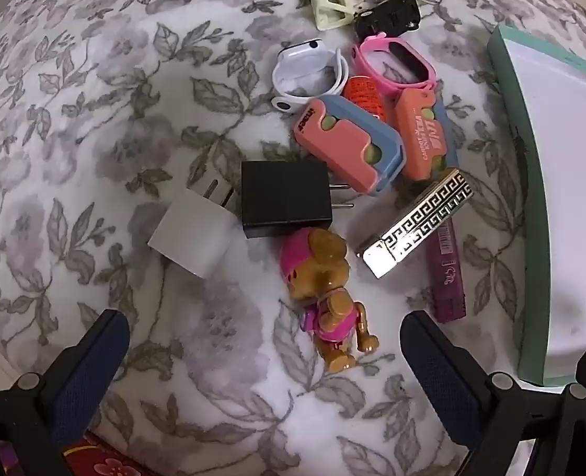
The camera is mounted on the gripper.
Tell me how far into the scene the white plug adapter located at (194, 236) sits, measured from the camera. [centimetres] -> 17.3
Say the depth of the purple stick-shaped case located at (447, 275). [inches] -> 7.0
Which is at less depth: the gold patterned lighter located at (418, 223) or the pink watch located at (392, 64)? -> gold patterned lighter
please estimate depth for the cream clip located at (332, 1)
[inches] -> 8.6
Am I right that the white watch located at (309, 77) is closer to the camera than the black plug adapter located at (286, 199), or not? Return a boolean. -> False
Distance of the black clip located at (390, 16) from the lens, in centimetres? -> 20.6
